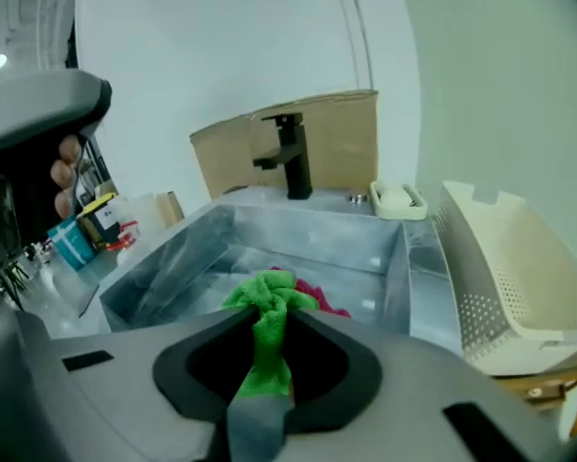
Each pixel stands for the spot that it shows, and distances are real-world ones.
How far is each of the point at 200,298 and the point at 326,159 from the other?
1.409ft

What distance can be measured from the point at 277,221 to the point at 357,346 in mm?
321

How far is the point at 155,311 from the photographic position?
11.42 inches

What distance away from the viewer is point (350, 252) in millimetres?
332

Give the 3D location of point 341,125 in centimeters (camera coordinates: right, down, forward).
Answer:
(11.8, -22.5, 32.3)

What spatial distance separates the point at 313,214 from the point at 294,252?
12.4 cm

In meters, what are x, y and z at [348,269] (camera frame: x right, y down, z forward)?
(0.129, 0.083, 0.357)

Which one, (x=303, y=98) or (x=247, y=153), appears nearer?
(x=303, y=98)

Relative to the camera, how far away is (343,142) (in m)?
0.342

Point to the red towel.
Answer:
(316,296)

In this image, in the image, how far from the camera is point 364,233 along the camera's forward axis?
0.294m

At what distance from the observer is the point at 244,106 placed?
0.407m

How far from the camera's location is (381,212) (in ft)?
0.857

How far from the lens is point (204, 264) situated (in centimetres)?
40.7

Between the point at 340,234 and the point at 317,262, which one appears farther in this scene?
the point at 317,262

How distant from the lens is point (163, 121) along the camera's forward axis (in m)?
0.554

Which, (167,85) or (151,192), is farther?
(151,192)

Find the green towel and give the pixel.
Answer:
(268,294)

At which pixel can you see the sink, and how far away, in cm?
(414,267), 17.6 cm

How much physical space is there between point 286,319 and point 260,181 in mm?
458
